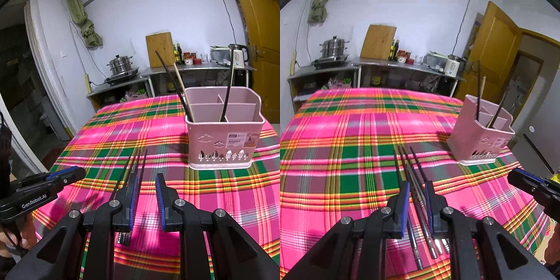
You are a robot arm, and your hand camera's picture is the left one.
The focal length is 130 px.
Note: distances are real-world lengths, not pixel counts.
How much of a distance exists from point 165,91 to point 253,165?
146.8cm

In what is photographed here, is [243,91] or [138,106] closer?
[243,91]

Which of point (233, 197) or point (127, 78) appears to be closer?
point (233, 197)

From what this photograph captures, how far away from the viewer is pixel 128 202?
8.1cm

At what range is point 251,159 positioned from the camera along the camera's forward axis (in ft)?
0.70

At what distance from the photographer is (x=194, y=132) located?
206 mm

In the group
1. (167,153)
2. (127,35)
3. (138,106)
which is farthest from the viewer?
(127,35)

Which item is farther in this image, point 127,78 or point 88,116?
point 88,116

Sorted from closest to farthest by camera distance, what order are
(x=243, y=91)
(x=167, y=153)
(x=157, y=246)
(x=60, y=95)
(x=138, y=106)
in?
(x=157, y=246)
(x=243, y=91)
(x=167, y=153)
(x=138, y=106)
(x=60, y=95)

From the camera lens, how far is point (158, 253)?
0.15m

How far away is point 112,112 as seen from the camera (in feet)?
2.08

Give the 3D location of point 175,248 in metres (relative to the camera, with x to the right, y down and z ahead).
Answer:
(0.052, 0.165, 0.146)

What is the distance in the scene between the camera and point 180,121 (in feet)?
1.33

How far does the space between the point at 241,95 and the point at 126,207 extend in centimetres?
29.4

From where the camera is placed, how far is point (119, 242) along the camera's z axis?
176 millimetres

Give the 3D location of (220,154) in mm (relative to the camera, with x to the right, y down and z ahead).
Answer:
(151, 26, 216)

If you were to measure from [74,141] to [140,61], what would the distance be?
1.44 meters

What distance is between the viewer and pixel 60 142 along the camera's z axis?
216.0 centimetres

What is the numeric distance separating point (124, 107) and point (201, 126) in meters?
0.51

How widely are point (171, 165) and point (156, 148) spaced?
76mm

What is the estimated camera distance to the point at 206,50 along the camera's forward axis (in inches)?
46.08

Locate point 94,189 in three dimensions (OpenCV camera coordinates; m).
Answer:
(-0.110, 0.117, 0.290)

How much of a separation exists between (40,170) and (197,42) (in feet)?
6.93
